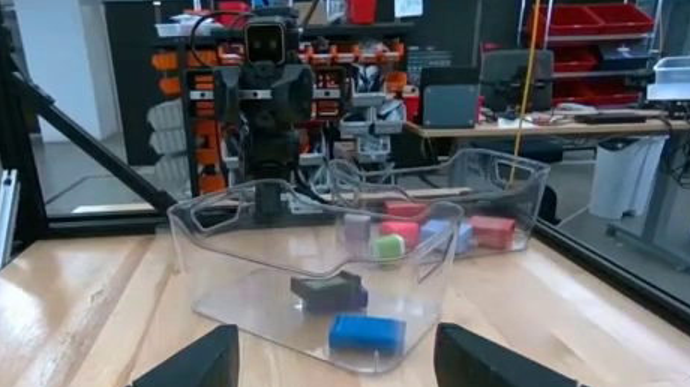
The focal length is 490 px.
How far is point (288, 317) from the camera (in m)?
0.421
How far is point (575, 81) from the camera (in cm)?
449.3
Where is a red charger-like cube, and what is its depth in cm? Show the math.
Position in the image: (494, 228)
Opposite edges: (475, 231), (514, 234)
Apparent span = √((514 − 475)² + (234 − 231)²) = 39 px
Actual span ≈ 5.1 cm
Depth = focal length × actual span ÷ apparent span = 490 × 5.1 ÷ 39 = 64.1 cm
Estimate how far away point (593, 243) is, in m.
2.896
